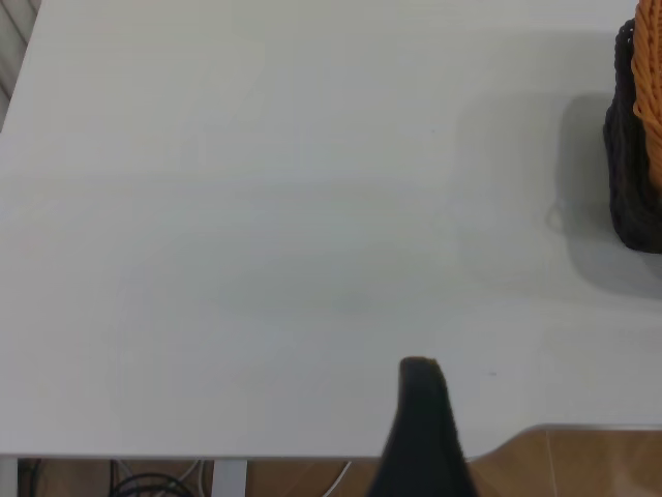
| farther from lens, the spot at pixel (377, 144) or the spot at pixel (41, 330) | The spot at pixel (377, 144). |
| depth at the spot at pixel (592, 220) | 540 millimetres. |
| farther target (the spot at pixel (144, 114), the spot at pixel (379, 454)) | The spot at pixel (144, 114). |
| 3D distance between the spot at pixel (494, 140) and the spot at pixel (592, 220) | 110 millimetres. |
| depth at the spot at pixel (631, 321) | 500 millimetres. |
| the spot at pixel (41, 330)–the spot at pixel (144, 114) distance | 214 millimetres. |
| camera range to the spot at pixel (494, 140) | 574 millimetres. |
